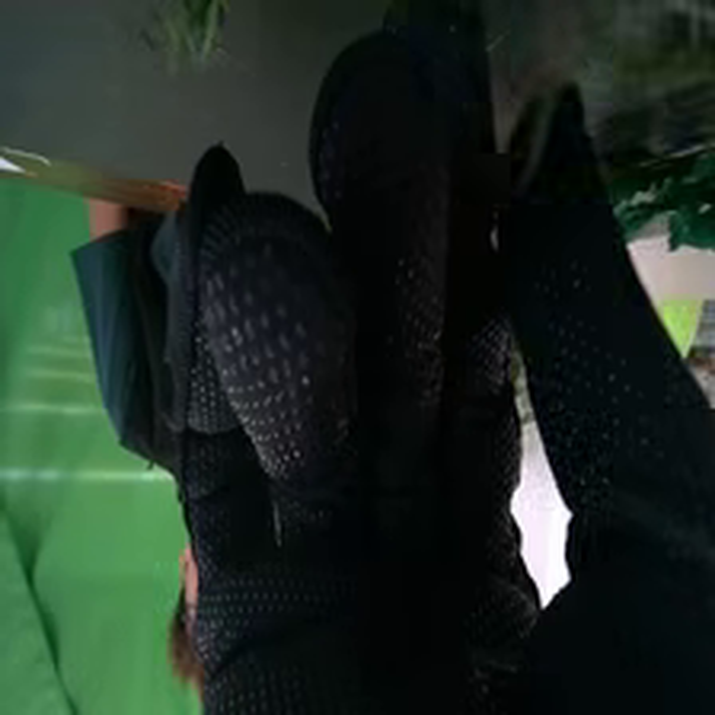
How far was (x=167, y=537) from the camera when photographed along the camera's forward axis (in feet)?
4.22

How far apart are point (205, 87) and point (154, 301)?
0.69m

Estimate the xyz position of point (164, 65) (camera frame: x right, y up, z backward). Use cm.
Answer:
(-6.9, 5.7, -12.5)

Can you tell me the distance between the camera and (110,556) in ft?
3.96

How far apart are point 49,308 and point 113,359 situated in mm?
600

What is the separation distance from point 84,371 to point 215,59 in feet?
4.37

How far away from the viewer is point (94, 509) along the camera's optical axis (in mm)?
1180

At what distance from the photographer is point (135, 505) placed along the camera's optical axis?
123.4 cm

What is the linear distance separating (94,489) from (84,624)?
0.25 metres

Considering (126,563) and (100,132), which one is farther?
(126,563)

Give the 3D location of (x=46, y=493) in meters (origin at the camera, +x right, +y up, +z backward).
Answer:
(-0.991, -0.245, -1.125)

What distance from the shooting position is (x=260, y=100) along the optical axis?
5.50 inches

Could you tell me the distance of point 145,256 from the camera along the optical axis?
0.71 m

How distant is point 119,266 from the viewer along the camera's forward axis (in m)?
0.69

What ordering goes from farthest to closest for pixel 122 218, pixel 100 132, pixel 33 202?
1. pixel 33 202
2. pixel 122 218
3. pixel 100 132

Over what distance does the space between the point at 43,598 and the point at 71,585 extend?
0.237 ft

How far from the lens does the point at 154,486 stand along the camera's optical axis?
1256 millimetres

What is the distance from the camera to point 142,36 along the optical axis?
0.11 meters

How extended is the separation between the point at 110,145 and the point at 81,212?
1.17 m

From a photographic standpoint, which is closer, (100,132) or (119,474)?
(100,132)

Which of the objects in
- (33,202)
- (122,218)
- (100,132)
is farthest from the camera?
(33,202)

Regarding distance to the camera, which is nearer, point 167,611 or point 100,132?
point 100,132

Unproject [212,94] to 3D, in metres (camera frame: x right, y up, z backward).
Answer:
(-0.057, 0.057, -0.139)
